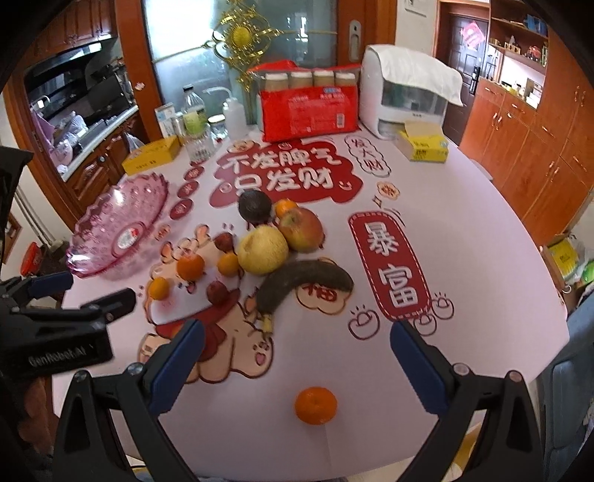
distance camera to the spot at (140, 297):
309 mm
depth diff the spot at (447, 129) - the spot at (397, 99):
1758 mm
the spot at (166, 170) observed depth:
532 mm
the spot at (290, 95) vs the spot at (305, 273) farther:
The spot at (290, 95)
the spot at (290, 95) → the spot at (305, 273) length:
459 mm
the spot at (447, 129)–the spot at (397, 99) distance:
2783 mm
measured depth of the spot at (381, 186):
449 mm
